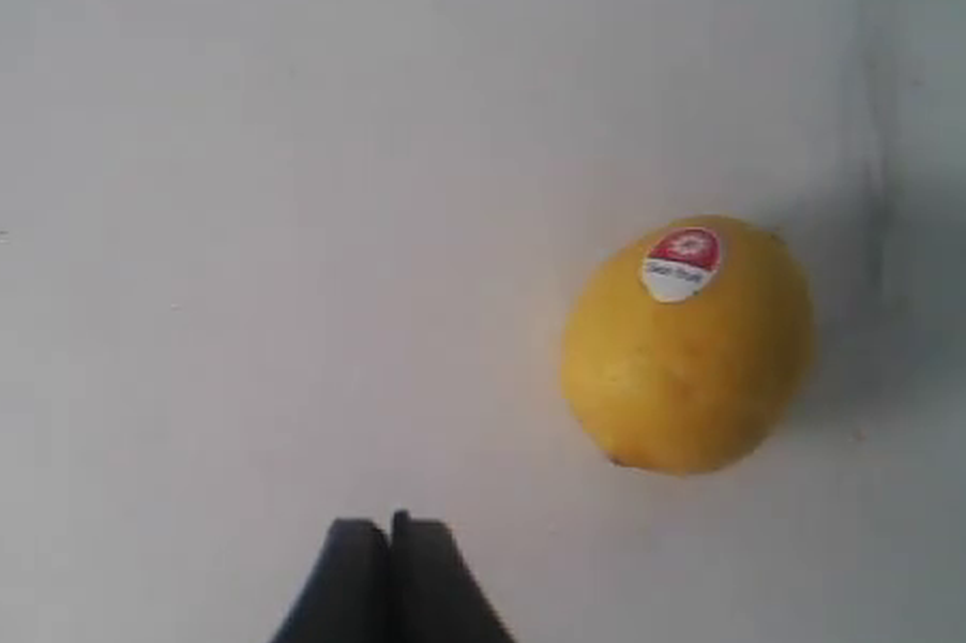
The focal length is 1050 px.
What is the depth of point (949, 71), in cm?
29.9
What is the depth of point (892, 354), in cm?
28.9
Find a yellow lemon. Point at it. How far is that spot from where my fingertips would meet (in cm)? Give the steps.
Where the fingertips would meet: pixel (388, 597), depth ~ 12.0 cm
Yellow lemon: pixel (688, 344), depth ~ 23.4 cm
Ahead = object depth - fingertip depth = 23.4 - 12.0 = 11.4 cm
Right of the fingertips ~ 6.8 cm
Down from the fingertips ~ -2.6 cm
Distance = sqrt(ahead**2 + right**2 + down**2) = sqrt(11.4**2 + 6.8**2 + (-2.6)**2) = 13.5 cm
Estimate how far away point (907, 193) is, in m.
0.294
